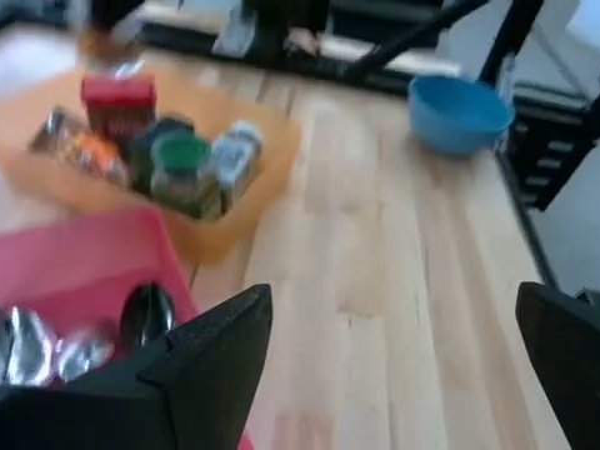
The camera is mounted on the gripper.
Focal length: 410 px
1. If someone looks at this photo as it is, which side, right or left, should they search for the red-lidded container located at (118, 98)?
Left
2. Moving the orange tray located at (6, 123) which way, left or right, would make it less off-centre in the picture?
Right
